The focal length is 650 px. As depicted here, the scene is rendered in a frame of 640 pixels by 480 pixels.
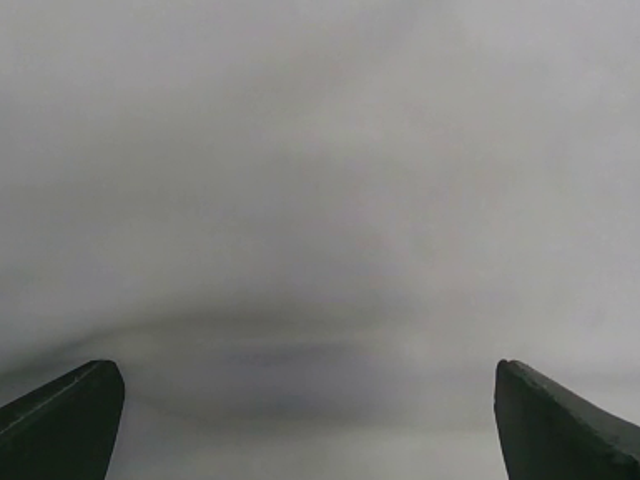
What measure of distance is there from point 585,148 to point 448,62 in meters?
0.057

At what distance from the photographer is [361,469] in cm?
18.3

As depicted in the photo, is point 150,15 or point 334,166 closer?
point 150,15

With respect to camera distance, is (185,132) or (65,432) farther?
(185,132)

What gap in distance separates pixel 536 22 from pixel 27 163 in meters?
0.142

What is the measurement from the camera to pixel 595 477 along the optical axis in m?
0.089

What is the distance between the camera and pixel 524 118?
0.190 meters

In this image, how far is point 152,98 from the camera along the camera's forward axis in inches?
5.84

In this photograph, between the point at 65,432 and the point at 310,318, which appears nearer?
the point at 65,432

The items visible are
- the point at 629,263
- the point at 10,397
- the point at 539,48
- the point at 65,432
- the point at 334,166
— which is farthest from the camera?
the point at 629,263

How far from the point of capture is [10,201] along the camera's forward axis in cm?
13.9

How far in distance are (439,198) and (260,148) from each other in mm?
54

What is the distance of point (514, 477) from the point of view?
0.424 feet

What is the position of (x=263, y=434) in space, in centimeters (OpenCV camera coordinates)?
(-1.5, 5.1, 16.9)

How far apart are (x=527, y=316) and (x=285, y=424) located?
0.274 ft

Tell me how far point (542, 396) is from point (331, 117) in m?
0.087

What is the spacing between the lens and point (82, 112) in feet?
0.469

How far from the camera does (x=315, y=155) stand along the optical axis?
0.543ft

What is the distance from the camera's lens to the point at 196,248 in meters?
0.157

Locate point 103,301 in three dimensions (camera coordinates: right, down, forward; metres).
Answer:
(-0.049, 0.014, 0.149)

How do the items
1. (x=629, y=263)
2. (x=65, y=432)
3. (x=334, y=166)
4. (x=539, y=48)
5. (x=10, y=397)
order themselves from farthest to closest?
(x=629, y=263)
(x=539, y=48)
(x=334, y=166)
(x=10, y=397)
(x=65, y=432)

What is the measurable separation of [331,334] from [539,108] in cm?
9.1

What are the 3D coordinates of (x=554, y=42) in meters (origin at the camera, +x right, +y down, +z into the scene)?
(0.069, -0.058, 0.191)
